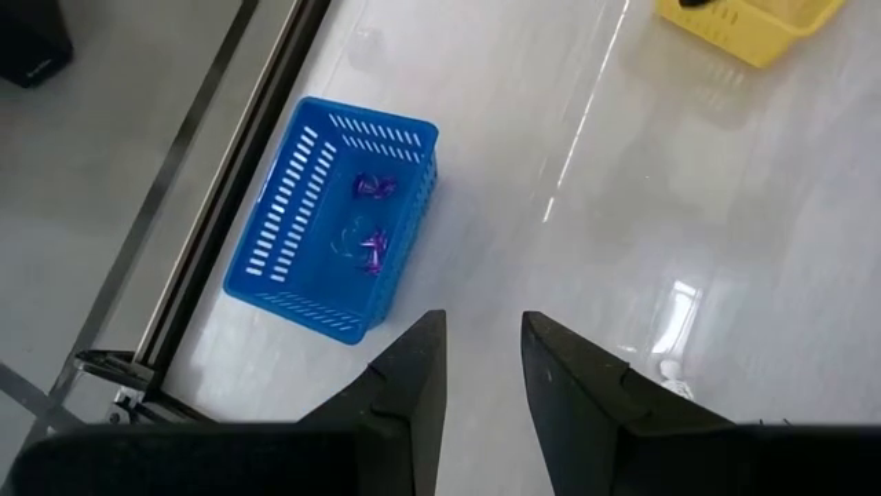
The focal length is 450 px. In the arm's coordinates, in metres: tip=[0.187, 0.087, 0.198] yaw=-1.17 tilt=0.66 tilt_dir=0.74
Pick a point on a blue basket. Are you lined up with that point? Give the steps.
Blue basket: at (298, 274)
Going straight down, the gripper lands at: (536, 358)
Offset right in the picture ≈ -0.181 m
Offset up in the picture ≈ 0.066 m
Picture right, in the arm's axes = (cos(yaw), sin(yaw)) = (cos(-1.17), sin(-1.17)) = (0.390, -0.921)
Picture up, in the arm's axes = (-sin(yaw), cos(yaw)) = (0.921, 0.390)
Move = offset right × picture right + offset up × picture up = -0.181 × (0.390, -0.921) + 0.066 × (0.921, 0.390) = (-0.010, 0.192) m
New position = tip + move = (0.187, 0.087) + (-0.010, 0.192) = (0.177, 0.279) m
Length of the move = √((-0.010)² + 0.192²) = 0.192 m
Lined up (within 0.02 m)? 0.192 ≥ 0.02, so no
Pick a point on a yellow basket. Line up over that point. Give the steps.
Yellow basket: at (753, 28)
Going straight down, the gripper lands at: (536, 358)
Offset right in the picture ≈ 0.144 m
Offset up in the picture ≈ 0.190 m
Picture right, in the arm's axes = (cos(yaw), sin(yaw)) = (cos(-1.17), sin(-1.17)) = (0.390, -0.921)
Picture up, in the arm's axes = (-sin(yaw), cos(yaw)) = (0.921, 0.390)
Move = offset right × picture right + offset up × picture up = 0.144 × (0.390, -0.921) + 0.190 × (0.921, 0.390) = (0.231, -0.059) m
New position = tip + move = (0.187, 0.087) + (0.231, -0.059) = (0.418, 0.028) m
Length of the move = √(0.231² + (-0.059)²) = 0.238 m
Lined up before moving (within 0.02 m)? 0.238 ≥ 0.02, so no
